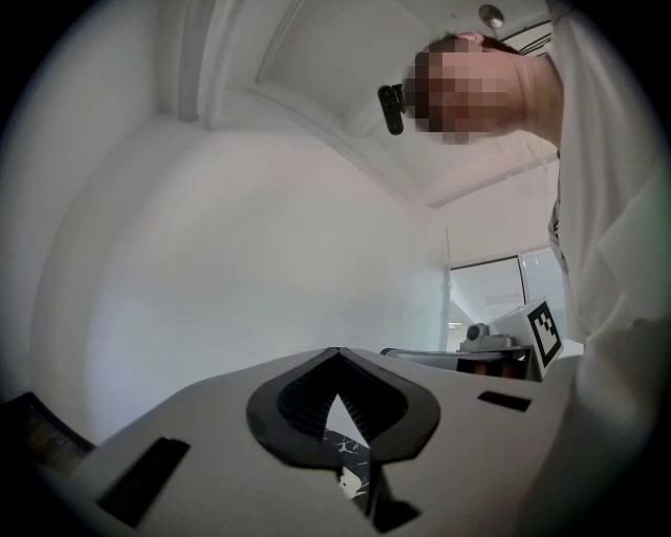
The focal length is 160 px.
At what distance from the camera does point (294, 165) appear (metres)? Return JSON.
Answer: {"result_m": 0.90}
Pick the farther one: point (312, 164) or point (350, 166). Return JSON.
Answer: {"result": "point (350, 166)"}
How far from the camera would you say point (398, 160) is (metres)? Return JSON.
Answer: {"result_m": 1.85}
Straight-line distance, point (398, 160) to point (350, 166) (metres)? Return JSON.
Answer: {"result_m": 1.16}
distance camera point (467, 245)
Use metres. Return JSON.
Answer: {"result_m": 1.70}
